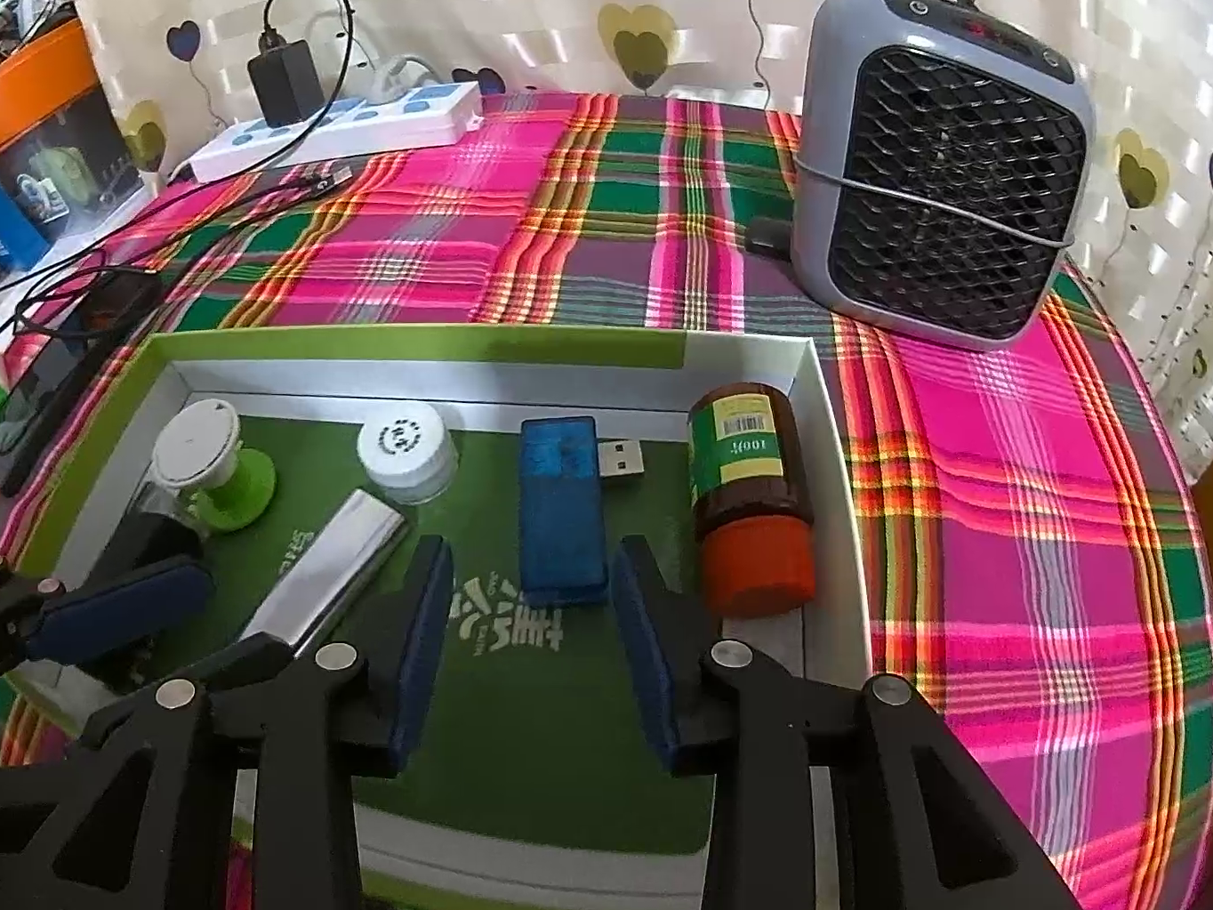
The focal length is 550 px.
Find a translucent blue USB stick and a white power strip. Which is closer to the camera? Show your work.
Translucent blue USB stick: at (563, 506), depth: about 14.0 cm
White power strip: at (345, 128), depth: about 34.2 cm
Depths: 14.0 < 34.2
Closer to the camera: translucent blue USB stick
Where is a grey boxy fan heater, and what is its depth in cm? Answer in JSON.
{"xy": [945, 173], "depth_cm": 12.7}
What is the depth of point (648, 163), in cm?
29.5
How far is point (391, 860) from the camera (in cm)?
9.7
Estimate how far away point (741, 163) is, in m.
0.291
